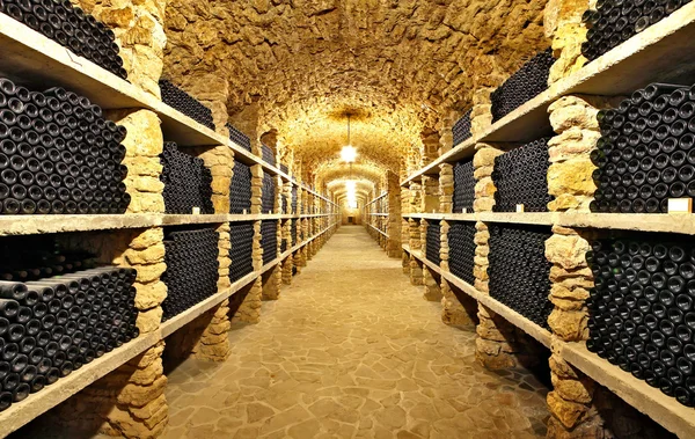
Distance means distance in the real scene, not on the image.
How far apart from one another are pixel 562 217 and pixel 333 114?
7.91 m

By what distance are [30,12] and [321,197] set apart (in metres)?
17.5

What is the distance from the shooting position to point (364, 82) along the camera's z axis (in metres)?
7.54

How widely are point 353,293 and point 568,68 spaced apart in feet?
23.6

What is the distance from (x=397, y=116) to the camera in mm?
9180

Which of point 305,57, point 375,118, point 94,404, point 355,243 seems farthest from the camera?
point 355,243

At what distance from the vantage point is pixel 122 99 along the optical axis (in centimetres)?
303

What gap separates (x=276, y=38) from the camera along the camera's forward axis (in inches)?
219

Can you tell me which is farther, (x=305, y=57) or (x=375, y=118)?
(x=375, y=118)

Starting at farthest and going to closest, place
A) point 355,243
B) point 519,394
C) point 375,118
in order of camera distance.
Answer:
point 355,243
point 375,118
point 519,394

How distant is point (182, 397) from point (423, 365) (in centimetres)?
324

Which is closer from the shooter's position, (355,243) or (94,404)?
(94,404)

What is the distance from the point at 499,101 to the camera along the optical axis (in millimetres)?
4676

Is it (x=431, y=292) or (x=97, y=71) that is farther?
(x=431, y=292)

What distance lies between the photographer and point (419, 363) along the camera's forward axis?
4910 mm

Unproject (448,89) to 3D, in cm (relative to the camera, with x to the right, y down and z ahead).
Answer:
(199, -255, 643)

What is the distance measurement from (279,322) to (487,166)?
4.90 m

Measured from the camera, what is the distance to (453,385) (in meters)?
4.27

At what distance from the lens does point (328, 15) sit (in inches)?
203

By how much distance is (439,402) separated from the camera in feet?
12.7

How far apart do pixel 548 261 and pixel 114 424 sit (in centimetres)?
470

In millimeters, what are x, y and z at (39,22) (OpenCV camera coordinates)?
(-2124, -1360, 2260)

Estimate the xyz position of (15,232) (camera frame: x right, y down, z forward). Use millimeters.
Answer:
(-2072, 80, 2043)
